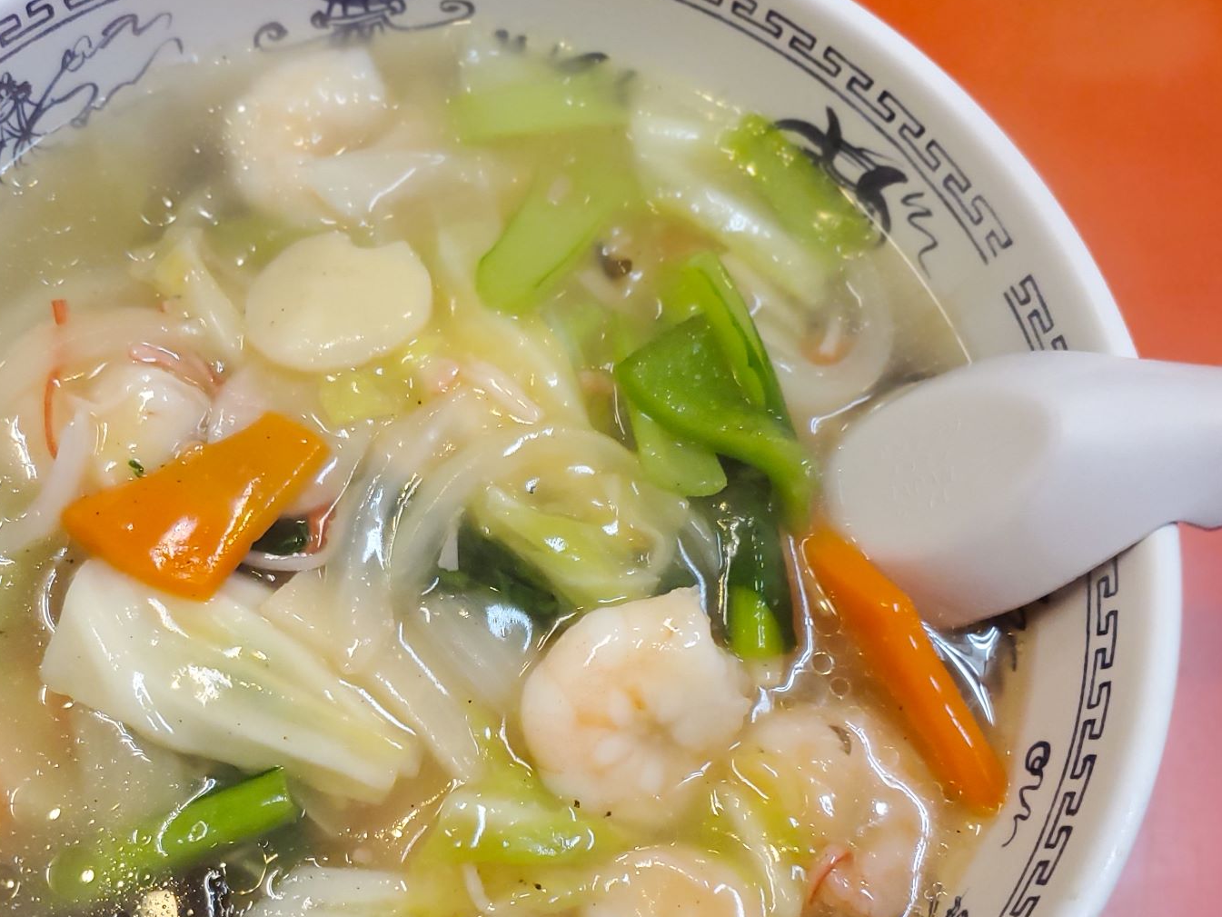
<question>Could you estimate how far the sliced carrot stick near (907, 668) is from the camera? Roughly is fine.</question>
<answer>20 cm.</answer>
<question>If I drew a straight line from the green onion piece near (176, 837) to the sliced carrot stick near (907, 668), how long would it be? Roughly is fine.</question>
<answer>11 cm.</answer>
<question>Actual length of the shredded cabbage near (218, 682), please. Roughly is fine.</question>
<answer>6 cm.</answer>
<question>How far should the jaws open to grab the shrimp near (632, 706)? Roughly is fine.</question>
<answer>3 cm.</answer>
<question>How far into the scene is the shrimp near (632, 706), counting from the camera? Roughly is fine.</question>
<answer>19 cm.</answer>
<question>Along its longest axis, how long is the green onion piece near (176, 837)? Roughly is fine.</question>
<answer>4 cm.</answer>
